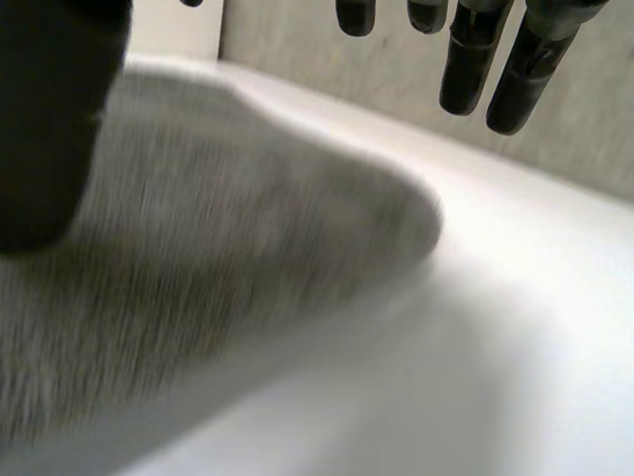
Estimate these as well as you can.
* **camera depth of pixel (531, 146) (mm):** 552
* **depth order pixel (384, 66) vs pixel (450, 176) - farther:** pixel (384, 66)
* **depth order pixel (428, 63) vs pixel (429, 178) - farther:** pixel (428, 63)
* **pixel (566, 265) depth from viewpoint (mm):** 335
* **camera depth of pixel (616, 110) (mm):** 487
